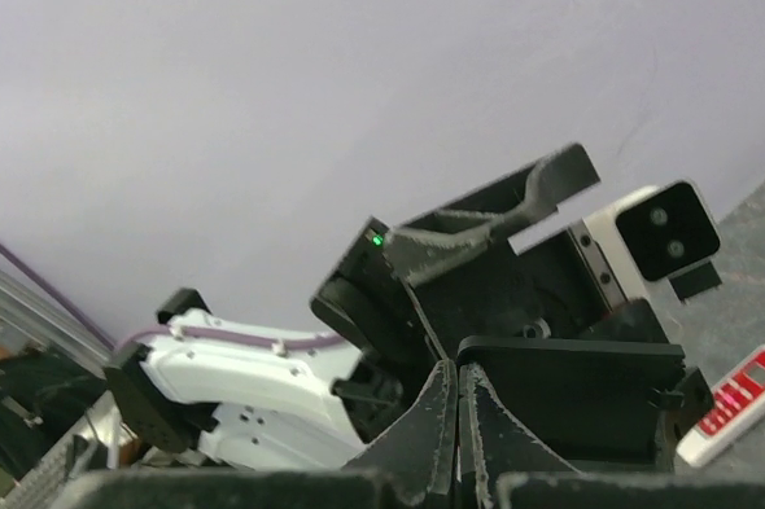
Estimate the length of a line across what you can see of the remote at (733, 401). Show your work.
Actual size ≈ 4.9 cm
Edges: (718, 383), (752, 424)
Apparent size = sqrt((752 - 718)^2 + (424 - 383)^2) = 53 px
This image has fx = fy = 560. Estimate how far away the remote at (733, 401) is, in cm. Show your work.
Depth = focal length * actual size / apparent size = 560 * 4.9 / 53 = 51.8 cm
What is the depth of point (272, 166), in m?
0.709
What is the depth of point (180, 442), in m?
0.458
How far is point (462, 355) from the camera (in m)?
0.146
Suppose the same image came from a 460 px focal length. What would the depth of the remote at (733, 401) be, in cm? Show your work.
Depth = focal length * actual size / apparent size = 460 * 4.9 / 53 = 42.5 cm
